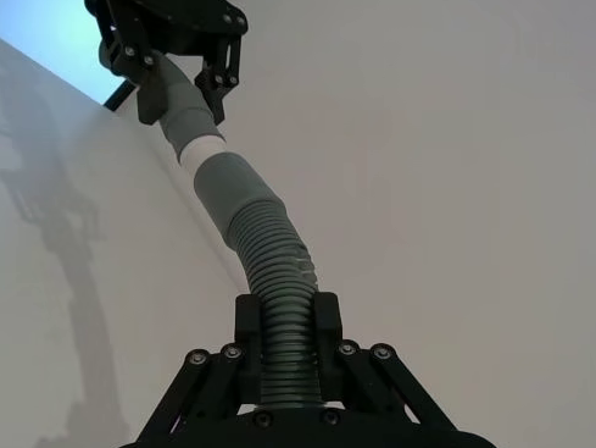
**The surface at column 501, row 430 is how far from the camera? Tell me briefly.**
Roughly 53.2 centimetres from the viewpoint.

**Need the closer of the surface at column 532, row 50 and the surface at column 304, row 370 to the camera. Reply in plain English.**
The surface at column 304, row 370, by the look of it.

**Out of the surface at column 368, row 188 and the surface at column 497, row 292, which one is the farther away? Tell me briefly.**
Farther: the surface at column 368, row 188

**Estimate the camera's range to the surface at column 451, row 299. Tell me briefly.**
Around 59.3 centimetres.

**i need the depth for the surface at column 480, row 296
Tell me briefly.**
Roughly 58.0 centimetres from the viewpoint.

